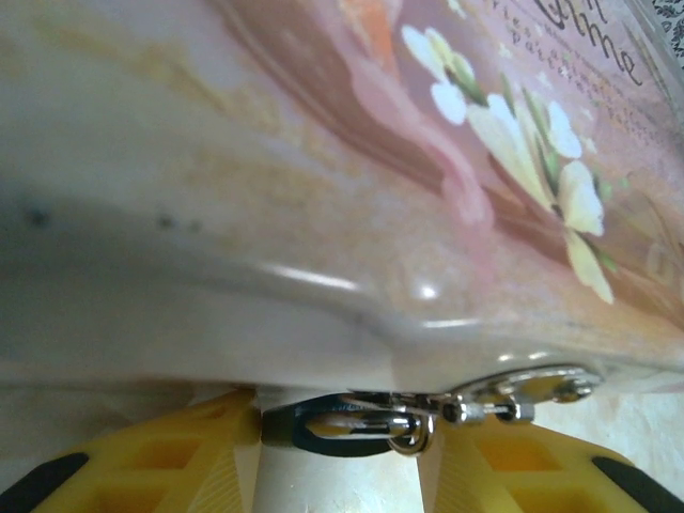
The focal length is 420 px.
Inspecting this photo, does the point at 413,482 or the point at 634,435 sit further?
the point at 634,435

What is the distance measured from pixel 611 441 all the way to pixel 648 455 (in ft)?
0.12

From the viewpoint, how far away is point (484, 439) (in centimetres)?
7.0

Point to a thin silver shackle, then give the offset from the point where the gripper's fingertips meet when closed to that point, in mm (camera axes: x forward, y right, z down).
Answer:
(358, 425), offset (-15, 4, -3)

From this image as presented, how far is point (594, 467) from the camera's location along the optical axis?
0.06m

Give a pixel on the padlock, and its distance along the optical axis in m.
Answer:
[283, 428], 0.088 m

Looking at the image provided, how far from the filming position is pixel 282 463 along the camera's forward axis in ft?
0.35

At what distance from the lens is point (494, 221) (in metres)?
0.06

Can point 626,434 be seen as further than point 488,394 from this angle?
Yes

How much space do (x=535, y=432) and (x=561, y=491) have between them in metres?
0.01

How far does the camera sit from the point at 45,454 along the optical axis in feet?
0.26

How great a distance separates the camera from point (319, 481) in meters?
0.11

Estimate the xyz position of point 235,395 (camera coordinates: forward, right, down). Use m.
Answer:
(0.086, -0.020, 0.028)

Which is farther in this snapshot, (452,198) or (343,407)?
(343,407)

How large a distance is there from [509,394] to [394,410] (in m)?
0.02

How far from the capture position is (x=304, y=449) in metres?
0.09

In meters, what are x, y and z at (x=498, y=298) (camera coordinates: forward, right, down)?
(0.057, 0.022, 0.005)

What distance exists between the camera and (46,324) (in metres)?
0.05

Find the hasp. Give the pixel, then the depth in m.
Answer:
(524, 390), 0.067 m
